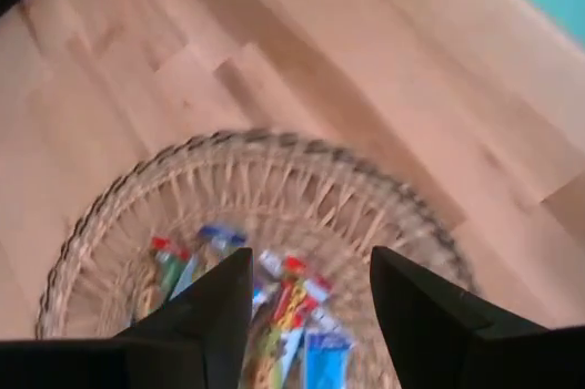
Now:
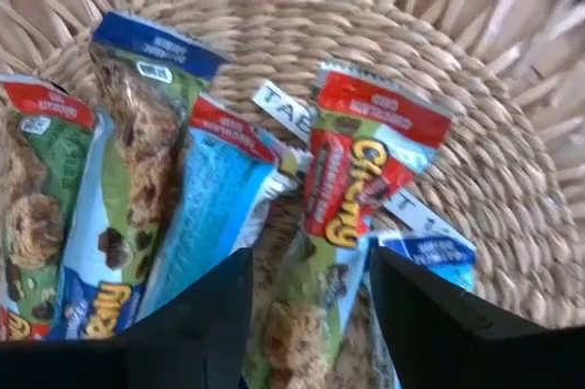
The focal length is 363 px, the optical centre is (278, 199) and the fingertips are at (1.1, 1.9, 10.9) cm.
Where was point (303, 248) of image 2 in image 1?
[268, 330]
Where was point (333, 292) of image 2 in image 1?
[279, 352]
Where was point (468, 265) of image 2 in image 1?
[349, 351]
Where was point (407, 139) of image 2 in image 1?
[319, 286]
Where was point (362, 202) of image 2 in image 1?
[297, 310]
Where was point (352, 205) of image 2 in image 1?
[289, 312]
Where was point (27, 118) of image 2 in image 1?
[159, 252]
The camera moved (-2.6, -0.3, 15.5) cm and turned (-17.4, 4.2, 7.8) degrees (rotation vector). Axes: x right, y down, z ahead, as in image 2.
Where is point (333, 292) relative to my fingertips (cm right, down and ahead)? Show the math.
In image 1: (279, 352)
Lens distortion: small
With the camera's turn undone = (279, 352) rotated by (17.4, -4.2, -7.8) degrees = (265, 234)
Shift in x = 265 - 333 = -68 px
Pixels from centre = 265 - 278 = -13 px
Depth = (focal length × move right - pixels from centre × move ahead) / shift = (363 × (-2.6) - (-13) × 15.5) / (-68) = (-943.8 - (-201.5)) / (-68) = -742.3 / (-68) = 10.9 cm
Right of the camera = (x - centre x) × depth / focal length = (333 - 278) × 10.9 / 363 = 1.7 cm
Down from the camera = (y - centre y) × depth / focal length = (292 - 199) × 10.9 / 363 = 2.8 cm
From the fingertips = (right, down, depth) - fingertips = (1.7, 2.8, 10.9) - (1.1, 1.9, 10.9) = (0.6, 0.9, 0.0) cm
Between the fingers? yes
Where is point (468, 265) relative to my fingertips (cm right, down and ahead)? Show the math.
In image 1: (349, 351)
Lens distortion: small
With the camera's turn undone = (349, 351) rotated by (17.4, -4.2, -7.8) degrees = (329, 224)
Shift in x = 329 - 468 = -139 px
Pixels from centre = 329 - 278 = 51 px
Depth = (focal length × move right - pixels from centre × move ahead) / shift = (363 × (-2.6) - 51 × 15.5) / (-139) = (-943.8 - 790.5) / (-139) = -1734.3 / (-139) = 12.5 cm
Right of the camera = (x - centre x) × depth / focal length = (468 - 278) × 12.5 / 363 = 6.5 cm
Down from the camera = (y - centre y) × depth / focal length = (265 - 199) × 12.5 / 363 = 2.3 cm
From the fingertips = (right, down, depth) - fingertips = (6.5, 2.3, 12.5) - (1.1, 1.9, 10.9) = (5.4, 0.4, 1.6) cm
Between the fingers? no
